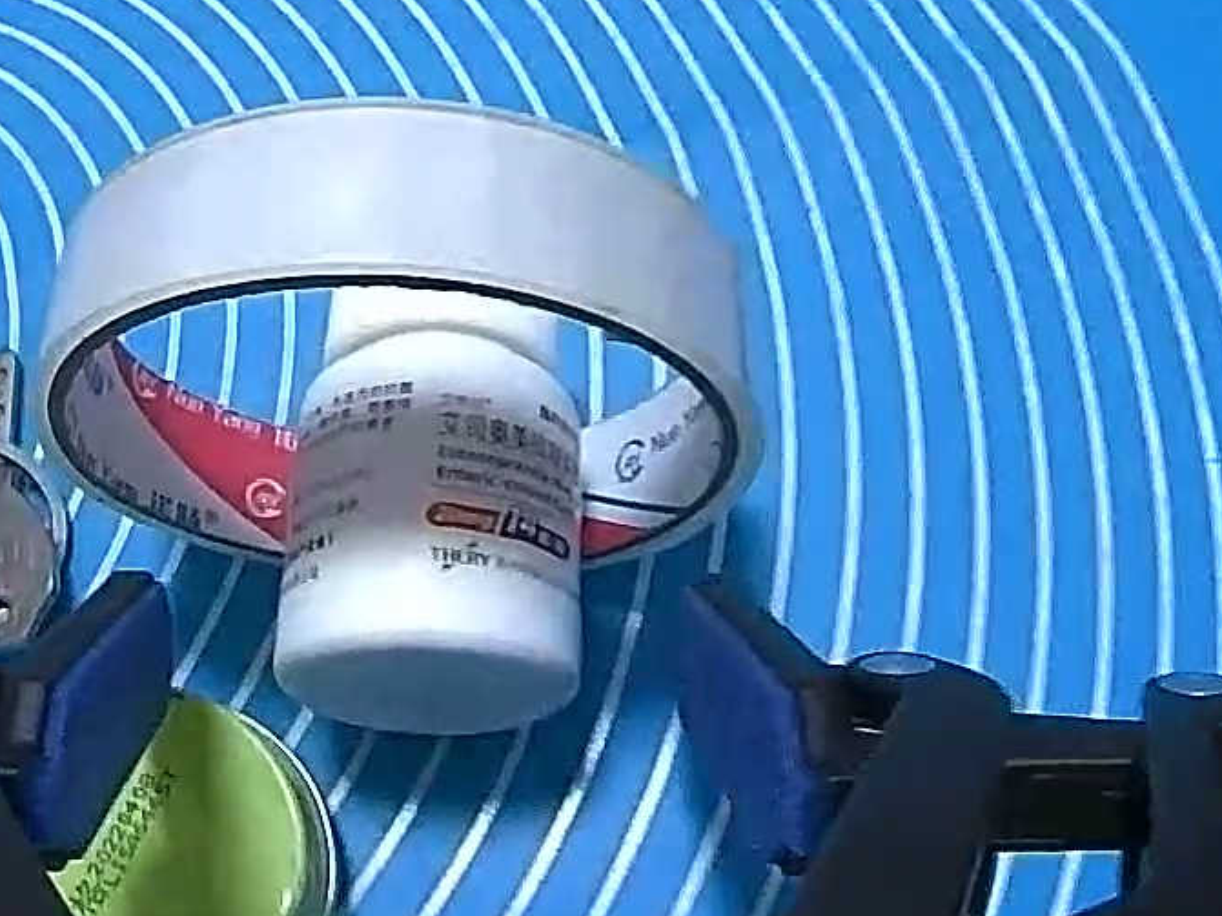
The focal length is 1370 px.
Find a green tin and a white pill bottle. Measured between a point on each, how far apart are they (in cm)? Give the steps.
Green tin: pixel (210, 853), depth ≈ 15.8 cm
White pill bottle: pixel (428, 543), depth ≈ 15.4 cm
Difference across the image ≈ 4.9 cm
Depth difference = 15.8 − 15.4 = 0.4 cm
Straight-line distance = √(difference across the image² + depth difference²) = √(4.9² + 0.4²) = 4.9 cm
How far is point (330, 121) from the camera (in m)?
0.138
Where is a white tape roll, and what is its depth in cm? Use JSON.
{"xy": [392, 179], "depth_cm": 13.4}
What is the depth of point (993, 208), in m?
0.218
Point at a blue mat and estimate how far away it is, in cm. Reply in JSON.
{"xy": [993, 197], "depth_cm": 21.9}
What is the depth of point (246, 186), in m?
0.136
